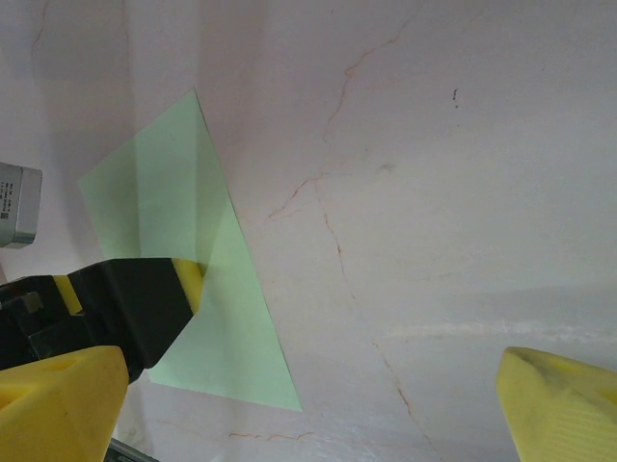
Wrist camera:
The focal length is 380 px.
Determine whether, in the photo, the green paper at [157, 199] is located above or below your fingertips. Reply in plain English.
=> In the photo, the green paper at [157, 199] is above the fingertips.
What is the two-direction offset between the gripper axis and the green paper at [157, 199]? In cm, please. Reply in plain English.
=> Move the gripper 10.6 cm left and 2.5 cm down.
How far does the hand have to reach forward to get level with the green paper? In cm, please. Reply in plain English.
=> 17.2 cm.
